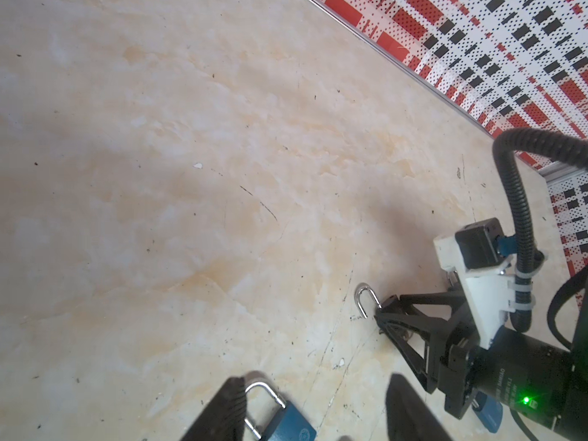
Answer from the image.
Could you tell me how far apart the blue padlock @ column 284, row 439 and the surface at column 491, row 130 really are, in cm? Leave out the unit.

74.0

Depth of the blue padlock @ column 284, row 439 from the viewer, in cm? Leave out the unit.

21.8

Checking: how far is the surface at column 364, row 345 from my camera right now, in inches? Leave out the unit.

11.6

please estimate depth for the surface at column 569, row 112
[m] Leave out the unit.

0.589

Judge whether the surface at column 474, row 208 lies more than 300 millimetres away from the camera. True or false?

true

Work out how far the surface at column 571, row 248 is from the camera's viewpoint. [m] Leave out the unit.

0.653

